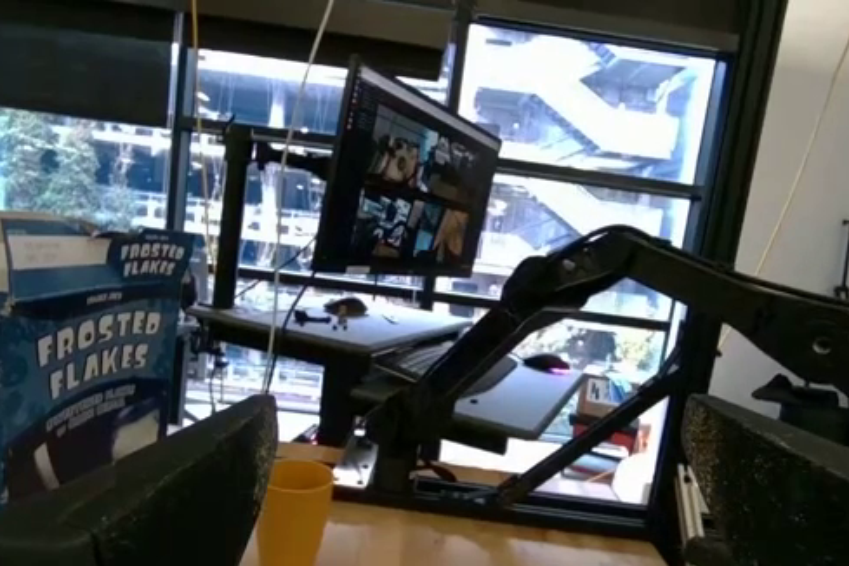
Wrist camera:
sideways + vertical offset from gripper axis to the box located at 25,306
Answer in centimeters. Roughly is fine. Left 24 centimetres; down 4 centimetres
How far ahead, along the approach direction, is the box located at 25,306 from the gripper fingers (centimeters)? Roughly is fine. 20 centimetres
